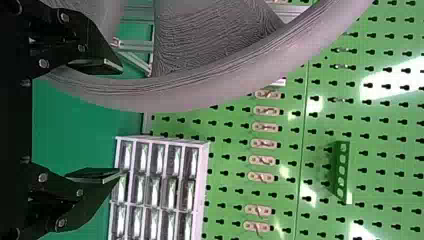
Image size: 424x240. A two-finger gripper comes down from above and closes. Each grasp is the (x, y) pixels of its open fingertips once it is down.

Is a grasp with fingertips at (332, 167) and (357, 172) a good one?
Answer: Yes

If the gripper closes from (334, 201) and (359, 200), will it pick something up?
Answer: No

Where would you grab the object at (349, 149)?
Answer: [[332, 169], [356, 172]]

